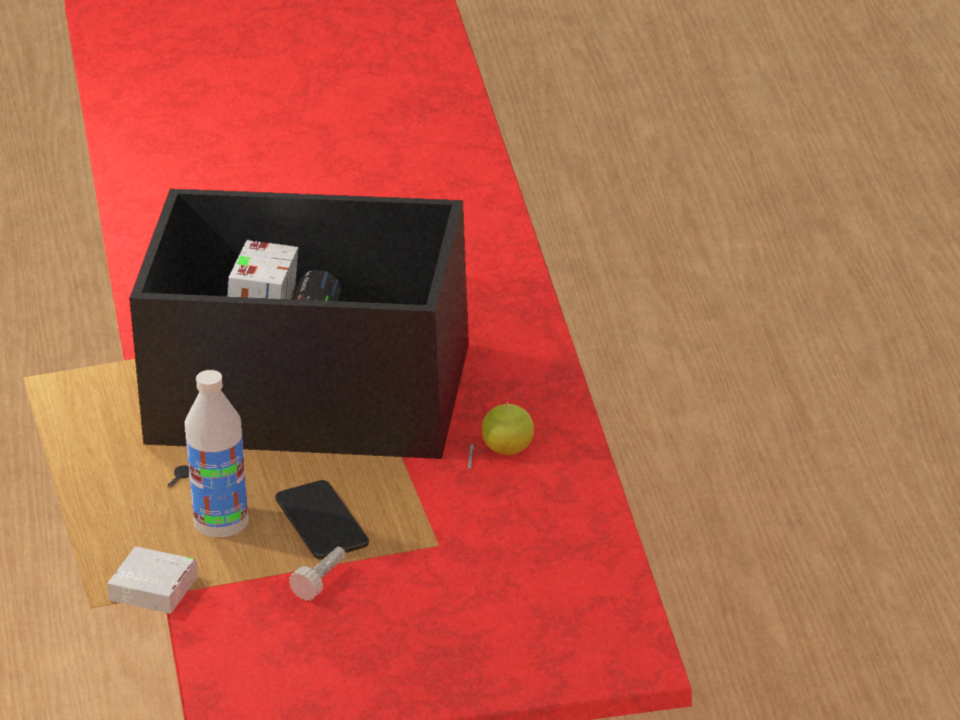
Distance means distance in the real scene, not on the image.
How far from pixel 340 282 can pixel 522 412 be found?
13.43 inches

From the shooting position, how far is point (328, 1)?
231.80 inches

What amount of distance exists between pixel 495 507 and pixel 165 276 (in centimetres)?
53.1

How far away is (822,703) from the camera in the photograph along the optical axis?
226.72 inches

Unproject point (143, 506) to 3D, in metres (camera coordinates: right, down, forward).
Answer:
(-0.414, 0.180, 4.823)

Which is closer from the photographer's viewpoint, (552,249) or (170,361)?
(170,361)

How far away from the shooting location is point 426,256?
5.018 meters

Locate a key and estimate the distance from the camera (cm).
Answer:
(179, 474), 487.1 cm

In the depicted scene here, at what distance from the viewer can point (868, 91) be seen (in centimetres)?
724.1

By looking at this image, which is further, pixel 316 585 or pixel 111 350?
pixel 111 350

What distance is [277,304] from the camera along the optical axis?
4.789 m

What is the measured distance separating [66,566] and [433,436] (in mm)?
1380

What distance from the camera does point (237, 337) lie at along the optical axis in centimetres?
482.4

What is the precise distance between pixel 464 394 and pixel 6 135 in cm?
240.4

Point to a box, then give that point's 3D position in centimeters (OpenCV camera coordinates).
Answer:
(152, 580), at (-38.9, 26.2, 465.2)

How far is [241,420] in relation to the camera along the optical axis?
16.054ft

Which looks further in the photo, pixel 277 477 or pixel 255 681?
pixel 277 477

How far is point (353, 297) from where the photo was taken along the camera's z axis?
5.068 meters

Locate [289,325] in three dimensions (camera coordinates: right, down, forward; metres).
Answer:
(-0.234, -0.042, 4.804)
